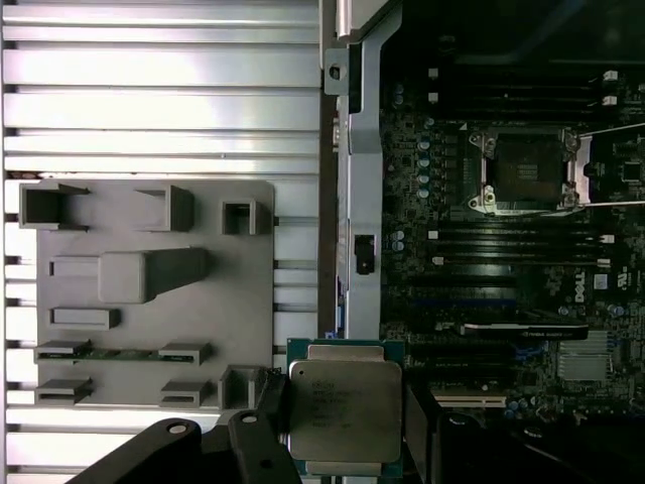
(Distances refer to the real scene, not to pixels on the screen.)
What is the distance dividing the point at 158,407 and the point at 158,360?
6.1 cm

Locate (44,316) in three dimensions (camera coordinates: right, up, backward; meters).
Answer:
(-0.255, -0.061, -0.366)

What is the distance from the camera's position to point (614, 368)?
348 millimetres

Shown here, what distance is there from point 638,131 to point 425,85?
0.190 metres

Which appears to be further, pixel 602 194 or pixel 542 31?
pixel 602 194

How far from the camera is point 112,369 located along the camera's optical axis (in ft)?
1.207

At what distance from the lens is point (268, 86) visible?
36.2 cm

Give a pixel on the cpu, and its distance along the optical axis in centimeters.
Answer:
(346, 409), 14.8 centimeters

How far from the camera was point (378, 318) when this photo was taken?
0.650ft

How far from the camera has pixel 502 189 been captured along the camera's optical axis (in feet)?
1.123

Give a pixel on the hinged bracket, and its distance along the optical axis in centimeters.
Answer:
(584,171), 33.3 centimeters

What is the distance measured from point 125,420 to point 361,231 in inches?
12.57

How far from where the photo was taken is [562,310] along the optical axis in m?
0.347

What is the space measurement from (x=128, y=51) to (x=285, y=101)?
15.3 cm

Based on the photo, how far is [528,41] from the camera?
30.4 cm

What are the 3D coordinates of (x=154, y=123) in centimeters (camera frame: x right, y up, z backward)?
(-15.3, 11.6, -36.6)

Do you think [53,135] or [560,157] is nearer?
[560,157]

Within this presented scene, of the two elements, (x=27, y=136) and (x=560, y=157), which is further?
(x=27, y=136)

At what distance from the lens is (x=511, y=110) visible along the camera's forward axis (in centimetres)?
34.1
